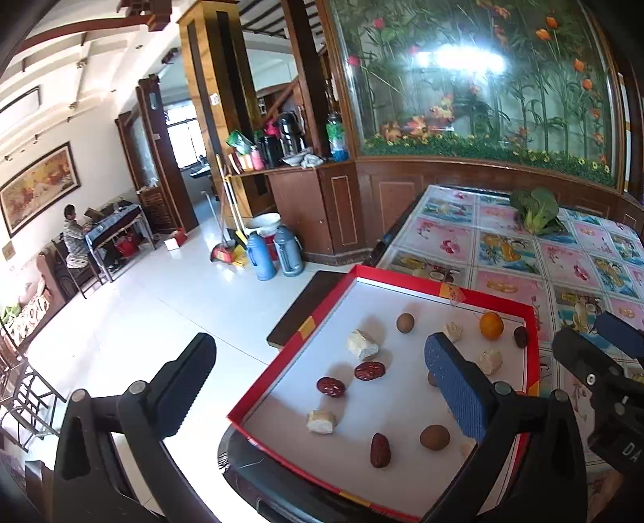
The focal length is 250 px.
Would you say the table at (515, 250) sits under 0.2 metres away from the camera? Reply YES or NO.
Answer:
NO
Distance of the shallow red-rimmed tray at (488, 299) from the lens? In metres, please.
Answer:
Looks like 0.255 metres.
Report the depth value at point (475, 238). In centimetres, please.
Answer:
Roughly 41.7 centimetres.
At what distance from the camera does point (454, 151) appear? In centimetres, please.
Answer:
Around 111.2 centimetres.
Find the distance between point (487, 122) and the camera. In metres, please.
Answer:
Estimated at 0.935 metres.
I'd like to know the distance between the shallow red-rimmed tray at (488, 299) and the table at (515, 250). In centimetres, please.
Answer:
Best guess: 20.4 centimetres.
